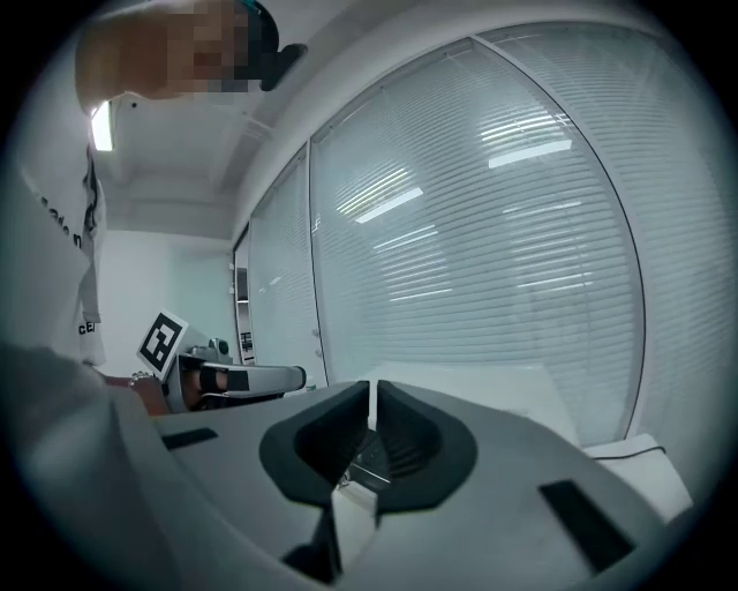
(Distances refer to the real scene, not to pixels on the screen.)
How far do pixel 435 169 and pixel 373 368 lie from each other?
68.6 cm

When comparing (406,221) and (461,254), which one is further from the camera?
(406,221)

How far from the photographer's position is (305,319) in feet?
2.779

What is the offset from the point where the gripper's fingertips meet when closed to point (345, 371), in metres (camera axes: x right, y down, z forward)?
(-0.102, 0.263, 0.576)

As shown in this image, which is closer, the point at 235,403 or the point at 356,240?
the point at 235,403

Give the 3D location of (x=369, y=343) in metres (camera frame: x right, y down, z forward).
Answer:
(-0.007, 0.172, 0.601)

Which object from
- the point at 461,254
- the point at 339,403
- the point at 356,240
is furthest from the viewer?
the point at 356,240

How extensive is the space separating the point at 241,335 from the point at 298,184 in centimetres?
189.6

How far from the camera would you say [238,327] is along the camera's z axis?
184.3 centimetres

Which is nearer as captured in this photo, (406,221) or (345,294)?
(406,221)

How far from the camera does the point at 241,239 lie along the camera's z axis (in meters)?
1.796

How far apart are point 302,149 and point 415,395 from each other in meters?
1.433

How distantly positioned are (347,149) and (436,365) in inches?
37.60

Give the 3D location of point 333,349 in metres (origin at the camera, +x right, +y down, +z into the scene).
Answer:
(-0.162, 0.233, 0.718)

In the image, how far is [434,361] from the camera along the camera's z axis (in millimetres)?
460

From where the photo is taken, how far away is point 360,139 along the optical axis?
629 millimetres

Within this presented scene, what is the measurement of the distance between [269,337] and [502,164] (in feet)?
5.006

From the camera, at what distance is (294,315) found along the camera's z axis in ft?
3.001

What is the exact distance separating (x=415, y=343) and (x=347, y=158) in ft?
2.688

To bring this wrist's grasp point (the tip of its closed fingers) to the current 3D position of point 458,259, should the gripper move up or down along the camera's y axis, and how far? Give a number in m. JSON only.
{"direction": "up", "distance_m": 0.145}

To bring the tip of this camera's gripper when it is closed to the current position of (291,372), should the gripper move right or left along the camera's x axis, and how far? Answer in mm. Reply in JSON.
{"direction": "left", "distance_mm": 74}

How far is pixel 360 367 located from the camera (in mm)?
631

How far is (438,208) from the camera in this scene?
1.459ft

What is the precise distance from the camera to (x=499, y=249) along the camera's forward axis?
357mm

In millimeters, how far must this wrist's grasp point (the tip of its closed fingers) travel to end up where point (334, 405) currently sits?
39

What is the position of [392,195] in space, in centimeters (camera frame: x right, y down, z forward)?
(7.0, -33.0, 53.5)

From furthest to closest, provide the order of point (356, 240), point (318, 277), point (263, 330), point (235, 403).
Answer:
point (263, 330), point (318, 277), point (356, 240), point (235, 403)
